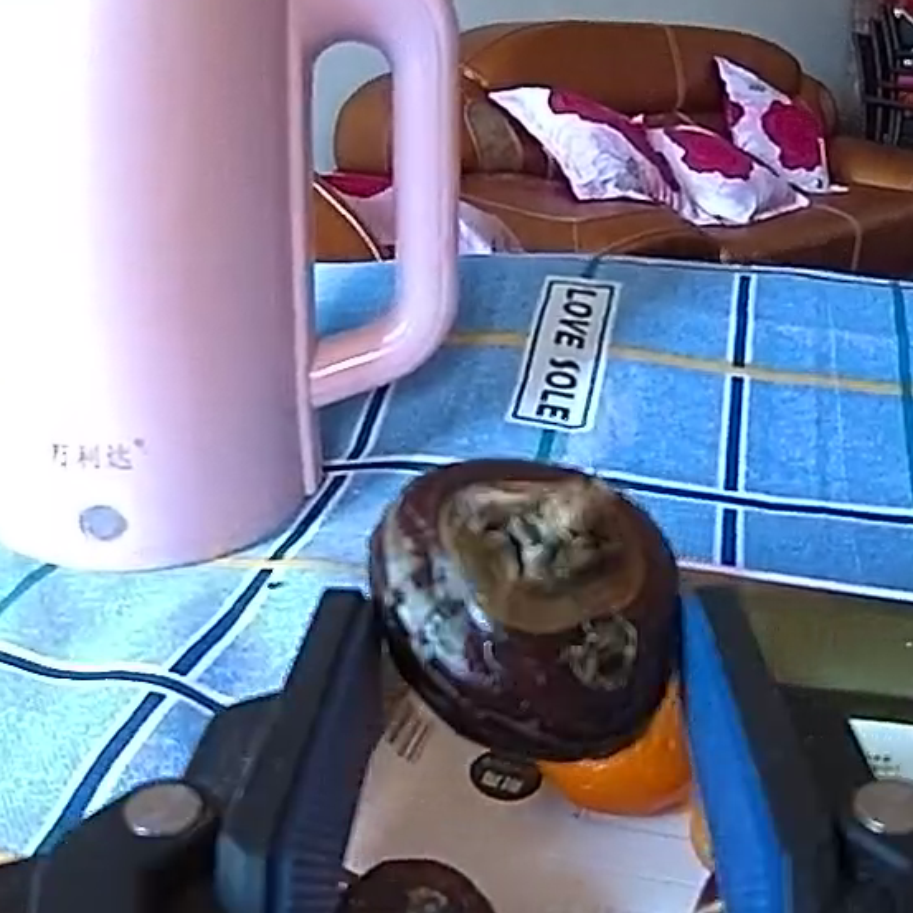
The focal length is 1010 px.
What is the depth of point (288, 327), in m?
0.36
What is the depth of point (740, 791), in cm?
8.5
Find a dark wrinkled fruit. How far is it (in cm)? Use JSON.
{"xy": [524, 591], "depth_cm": 11.2}
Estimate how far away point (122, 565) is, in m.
0.32
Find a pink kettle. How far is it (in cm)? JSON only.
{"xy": [147, 368], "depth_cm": 31.5}
